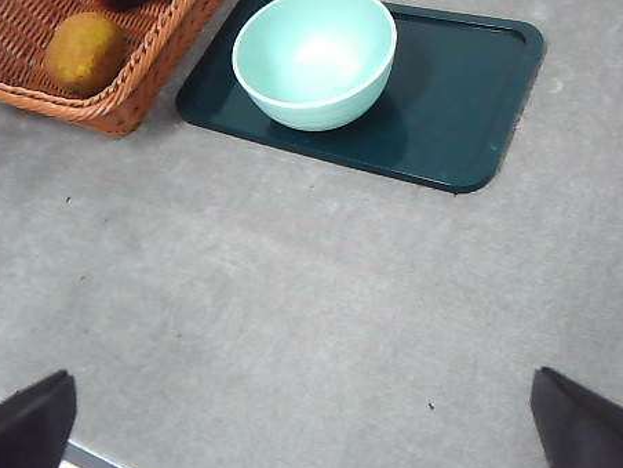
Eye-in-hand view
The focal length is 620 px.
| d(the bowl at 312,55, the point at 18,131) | 26.4 centimetres |
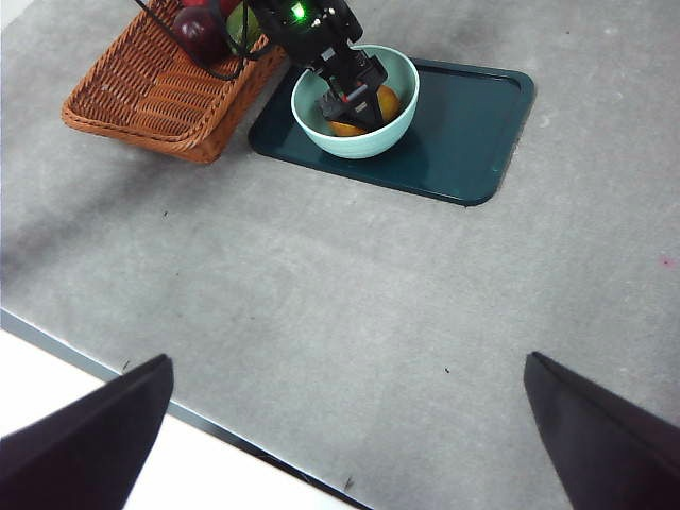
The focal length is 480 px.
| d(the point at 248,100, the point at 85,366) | 31.0 centimetres |
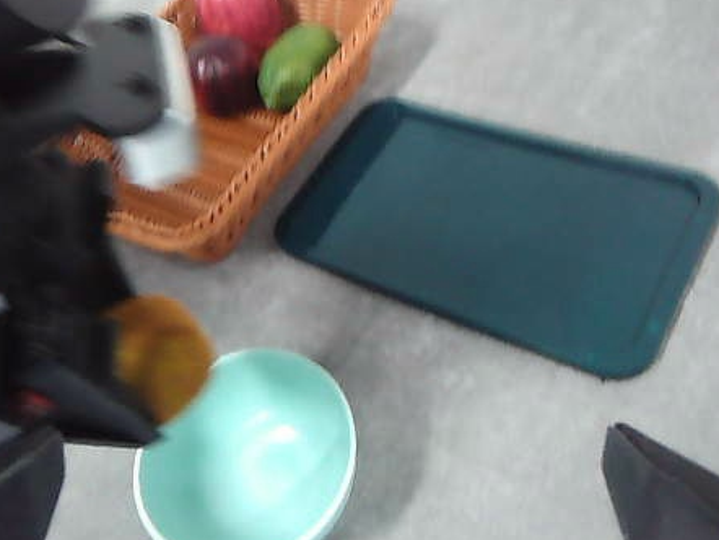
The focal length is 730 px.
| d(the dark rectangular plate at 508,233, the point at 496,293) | 4.8 centimetres |
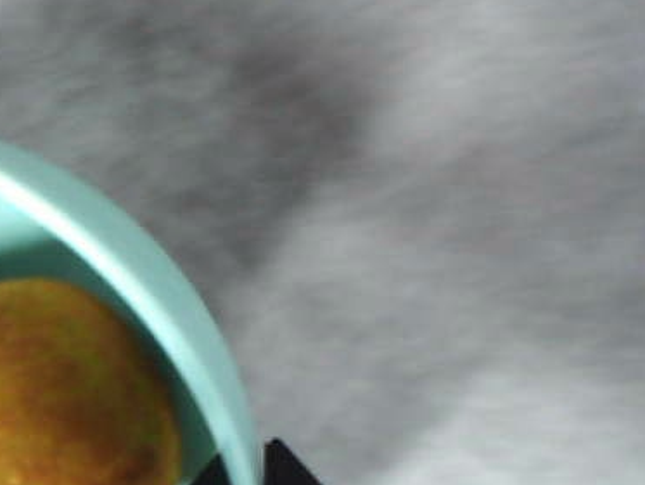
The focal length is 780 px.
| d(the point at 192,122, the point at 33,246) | 3.6 centimetres |
